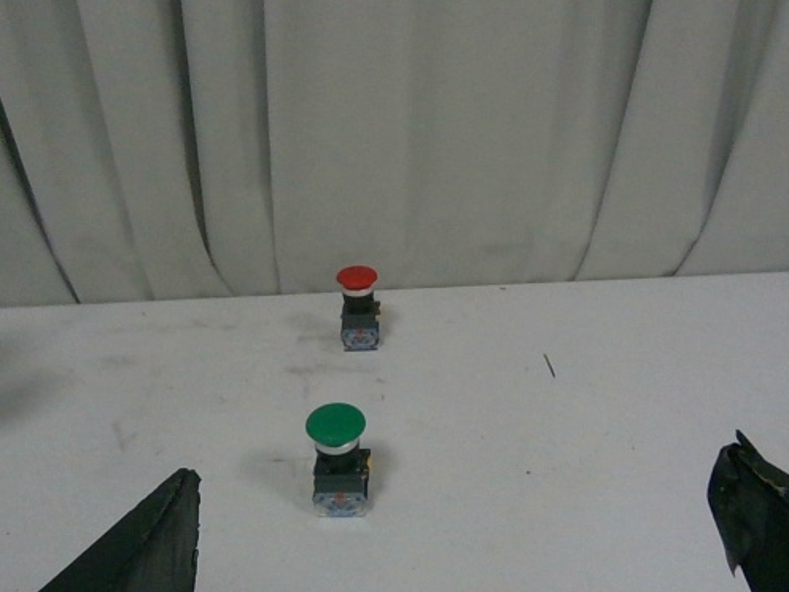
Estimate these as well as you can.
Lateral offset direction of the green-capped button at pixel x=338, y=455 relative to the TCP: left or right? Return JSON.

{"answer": "left"}

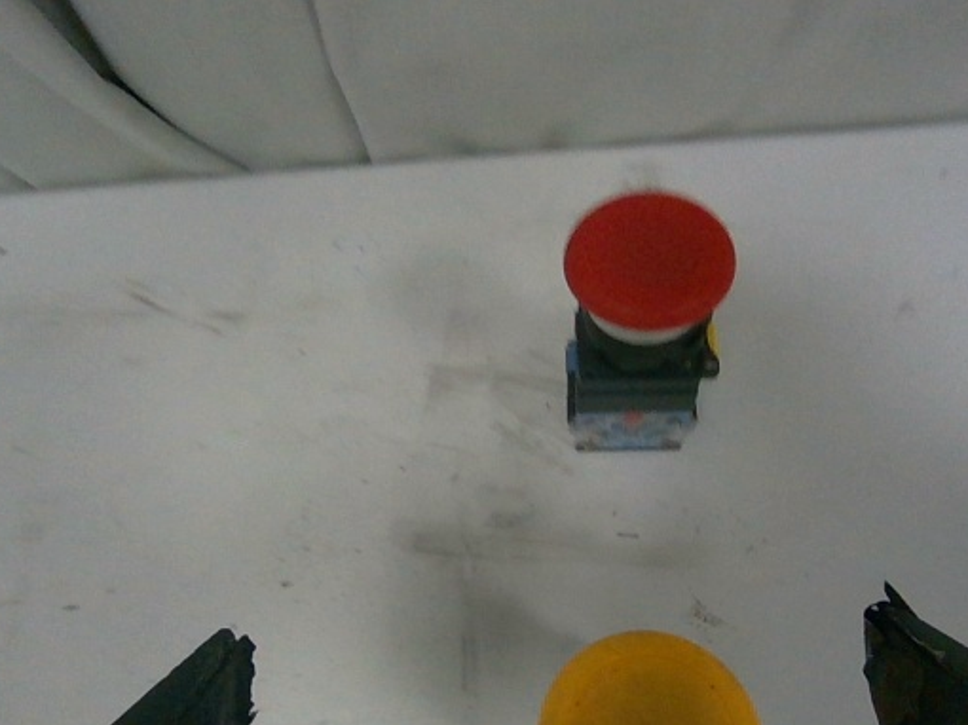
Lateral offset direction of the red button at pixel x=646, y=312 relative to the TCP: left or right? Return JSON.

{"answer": "right"}

